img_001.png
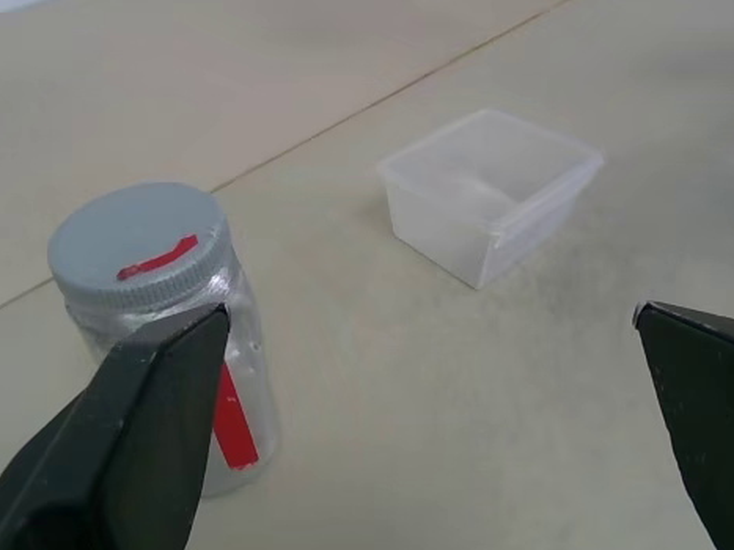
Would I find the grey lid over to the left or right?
Left.
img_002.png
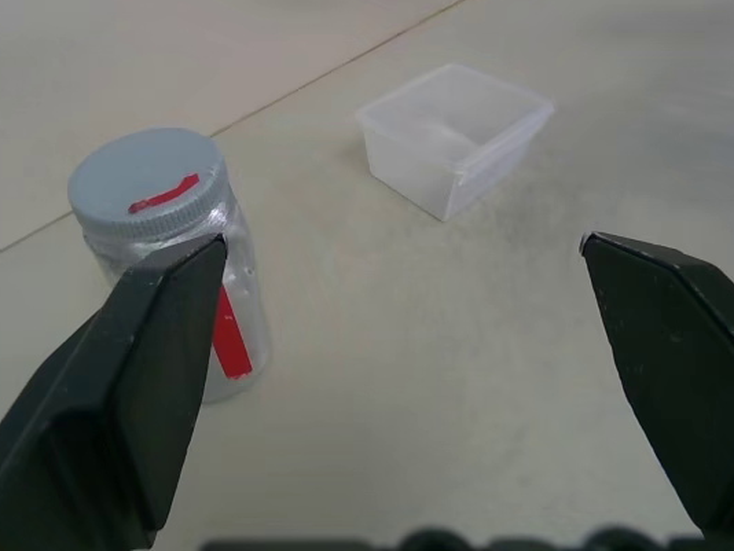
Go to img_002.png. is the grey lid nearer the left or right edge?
Left.
